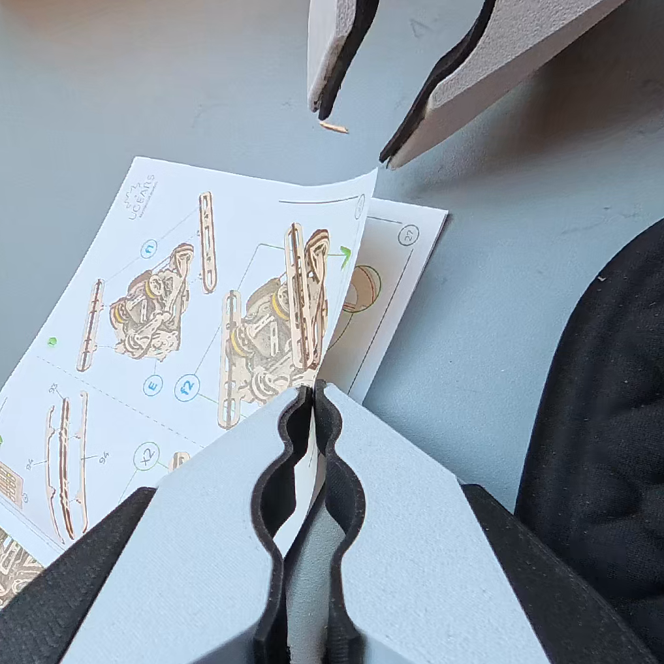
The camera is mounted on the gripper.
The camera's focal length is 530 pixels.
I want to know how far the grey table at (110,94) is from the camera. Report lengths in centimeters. Seen from the camera, the grey table at (110,94) lies at a depth of 25.7 centimeters.
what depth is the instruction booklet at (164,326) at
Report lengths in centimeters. The instruction booklet at (164,326) lies at roughly 18.8 centimeters from the camera.
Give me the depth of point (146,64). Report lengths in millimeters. From the viewpoint of this photo, point (146,64) is 252 millimeters away.
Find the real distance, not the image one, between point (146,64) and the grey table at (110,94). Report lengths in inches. Straight-line distance, point (146,64) to the grey table at (110,94): 0.9 inches.
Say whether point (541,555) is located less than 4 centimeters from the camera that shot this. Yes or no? no
